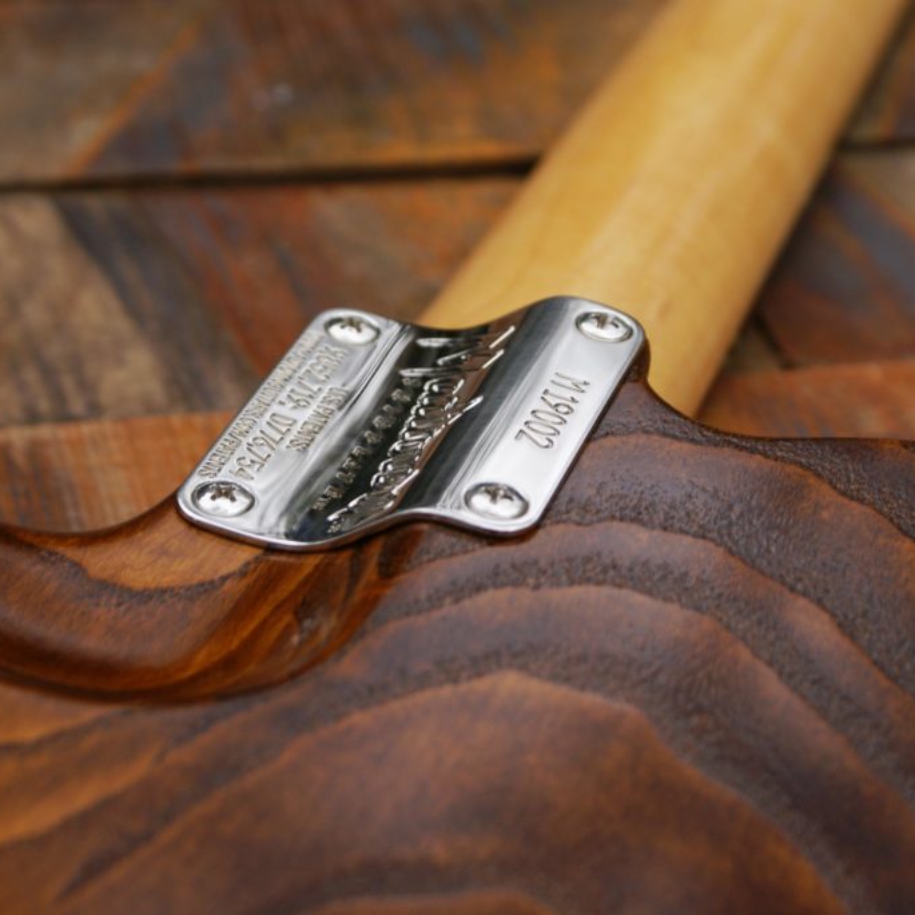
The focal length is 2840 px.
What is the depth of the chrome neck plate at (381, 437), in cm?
40.3
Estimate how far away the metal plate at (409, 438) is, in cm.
40.3
